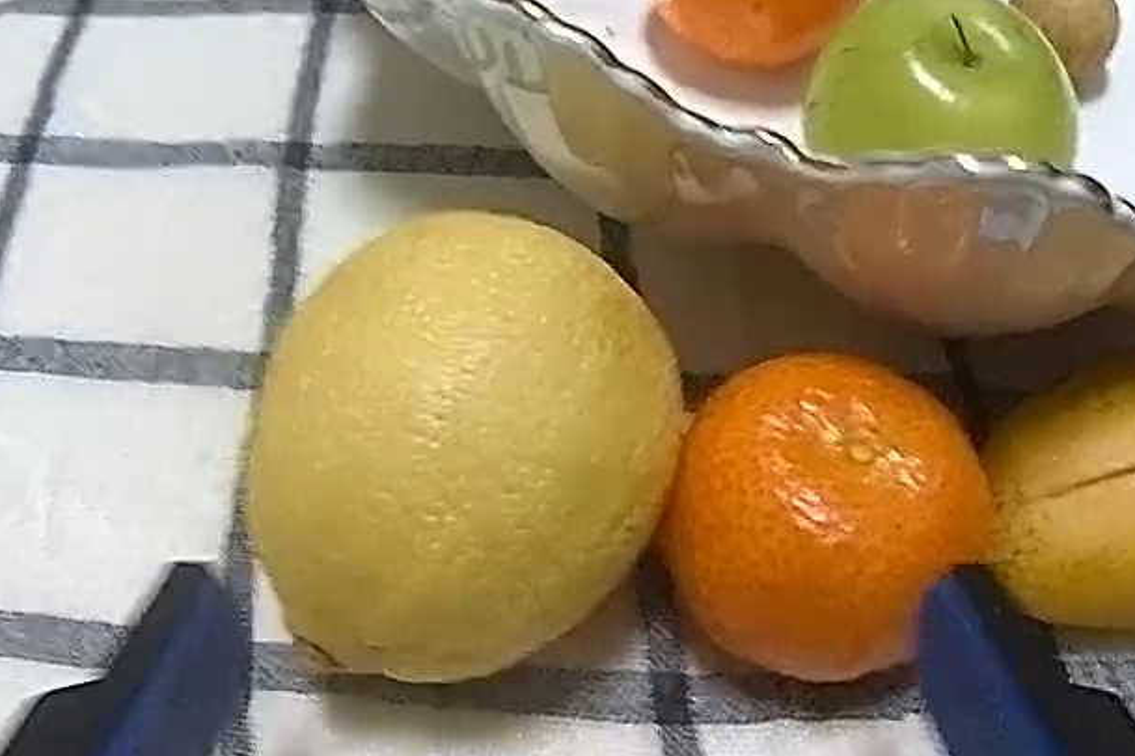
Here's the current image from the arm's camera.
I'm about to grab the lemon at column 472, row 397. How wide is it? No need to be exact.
About 5 centimeters.

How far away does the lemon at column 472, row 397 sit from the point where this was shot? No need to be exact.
About 13 centimeters.

